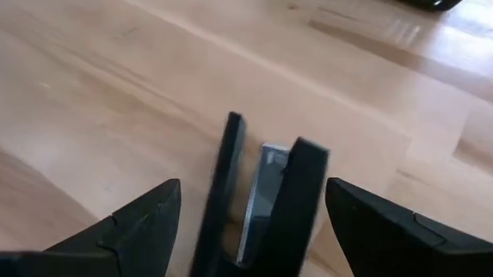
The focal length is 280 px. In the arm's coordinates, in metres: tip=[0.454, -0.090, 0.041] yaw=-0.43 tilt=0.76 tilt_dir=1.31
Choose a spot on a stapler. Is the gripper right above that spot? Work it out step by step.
Stapler: pixel (254, 212)
Going straight down, the gripper lands at: (262, 202)
Error right in the picture ≈ -0.005 m
Error up in the picture ≈ -0.004 m
Picture right, in the arm's axes = (cos(yaw), sin(yaw)) = (cos(-0.43), sin(-0.43)) = (0.909, -0.417)
Picture up, in the arm's axes = (-sin(yaw), cos(yaw)) = (0.417, 0.909)
Move = error right * picture right + error up * picture up = -0.005 * (0.909, -0.417) + (-0.004) * (0.417, 0.909) = (-0.006, -0.002) m
Target = tip + move = (0.454, -0.090) + (-0.006, -0.002) = (0.448, -0.092) m
Distance to move = sqrt((-0.006)^2 + (-0.002)^2) = 0.006 m
Lined up (within 0.02 m)? 0.006 < 0.02, so yes
